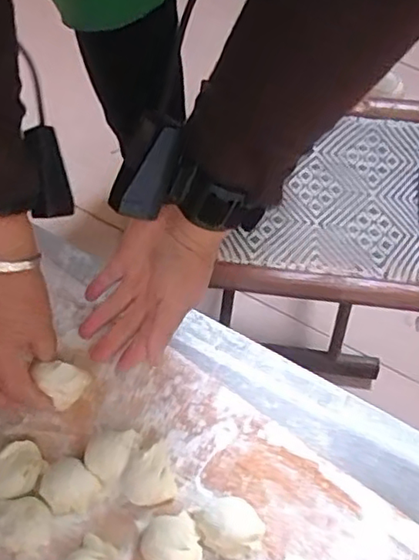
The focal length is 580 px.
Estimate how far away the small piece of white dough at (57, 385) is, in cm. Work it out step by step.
Edge pixels: (35, 362), (71, 406)
Physical size ≈ 4.7 cm
Apparent size = √((71 − 35)² + (406 − 362)²) = 57 px
Distance from the camera = focal length × physical size / apparent size = 580 × 4.7 / 57 = 47.8 cm
